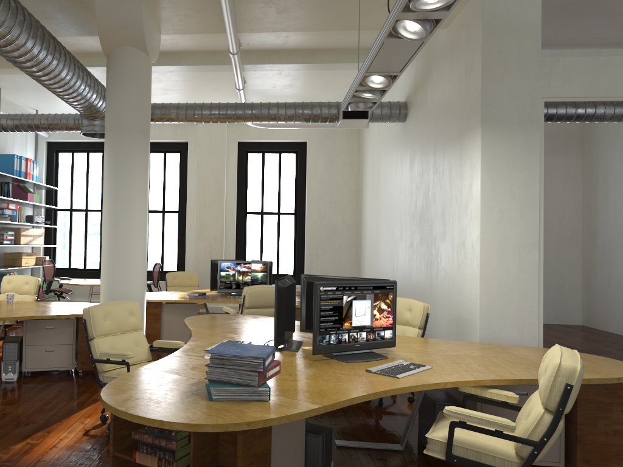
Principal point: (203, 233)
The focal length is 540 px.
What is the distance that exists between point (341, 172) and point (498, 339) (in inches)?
291

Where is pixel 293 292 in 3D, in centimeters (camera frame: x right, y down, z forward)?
(74, 49, 444)

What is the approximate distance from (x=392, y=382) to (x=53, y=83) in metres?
4.86

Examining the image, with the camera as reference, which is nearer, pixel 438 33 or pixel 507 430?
pixel 507 430

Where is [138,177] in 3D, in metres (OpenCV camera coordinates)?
(-0.73, -0.62, 5.99)

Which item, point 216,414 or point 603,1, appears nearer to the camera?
point 216,414

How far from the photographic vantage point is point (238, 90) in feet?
28.2

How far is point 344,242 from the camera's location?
1213 centimetres

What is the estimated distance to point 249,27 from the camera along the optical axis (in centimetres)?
644

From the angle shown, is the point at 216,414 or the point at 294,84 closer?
the point at 216,414

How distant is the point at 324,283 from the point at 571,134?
10.9 m

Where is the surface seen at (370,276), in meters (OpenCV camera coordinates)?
(3.28, 0.86, 10.63)

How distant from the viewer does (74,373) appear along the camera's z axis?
630 cm

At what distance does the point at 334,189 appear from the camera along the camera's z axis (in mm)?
12183

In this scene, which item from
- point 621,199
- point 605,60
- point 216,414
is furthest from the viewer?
point 621,199

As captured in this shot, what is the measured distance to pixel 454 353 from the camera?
415cm

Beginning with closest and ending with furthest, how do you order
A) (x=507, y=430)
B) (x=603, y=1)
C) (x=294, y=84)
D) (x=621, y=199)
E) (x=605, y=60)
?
(x=507, y=430) → (x=605, y=60) → (x=603, y=1) → (x=294, y=84) → (x=621, y=199)

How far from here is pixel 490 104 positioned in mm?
5250

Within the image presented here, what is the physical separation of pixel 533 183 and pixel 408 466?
3068mm

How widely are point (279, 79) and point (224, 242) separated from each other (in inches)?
164

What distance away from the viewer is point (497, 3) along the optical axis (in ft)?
17.3

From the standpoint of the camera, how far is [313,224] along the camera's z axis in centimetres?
1223

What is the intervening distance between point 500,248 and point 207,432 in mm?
3850
